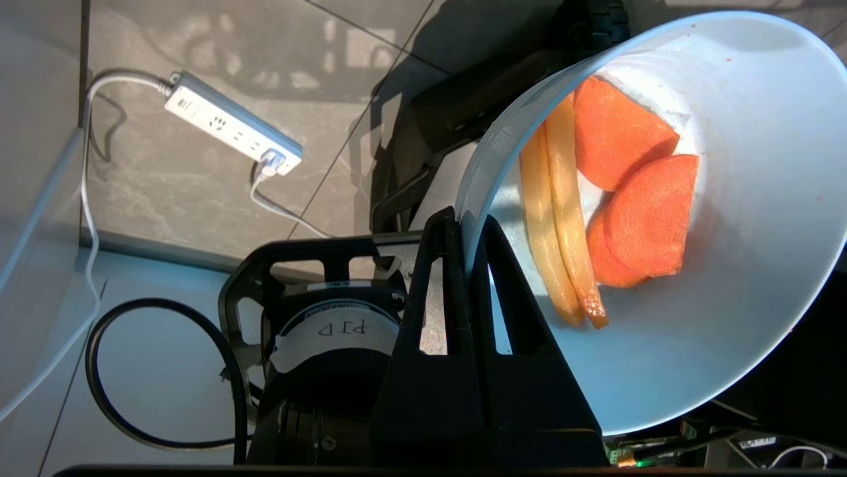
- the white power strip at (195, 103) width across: 0.063 metres
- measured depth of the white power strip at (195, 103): 0.634 metres
